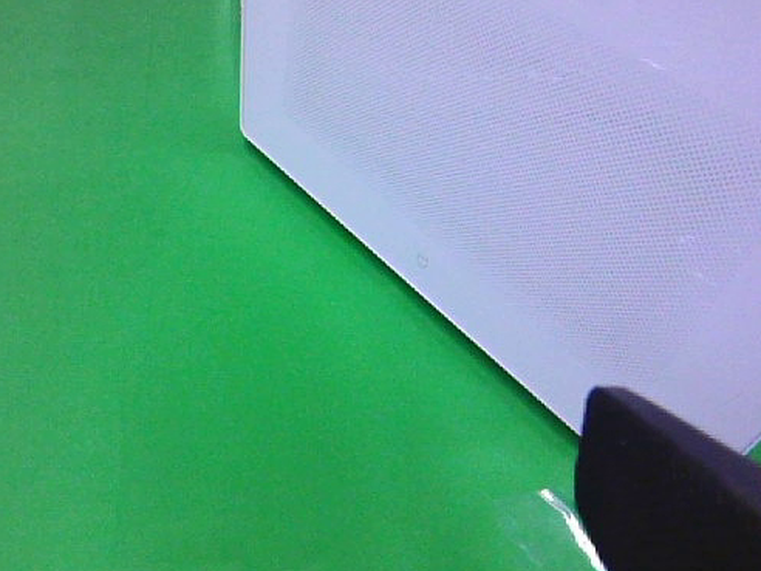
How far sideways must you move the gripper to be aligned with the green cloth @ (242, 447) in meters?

0.015 m left

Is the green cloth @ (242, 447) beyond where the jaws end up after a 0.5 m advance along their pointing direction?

nope

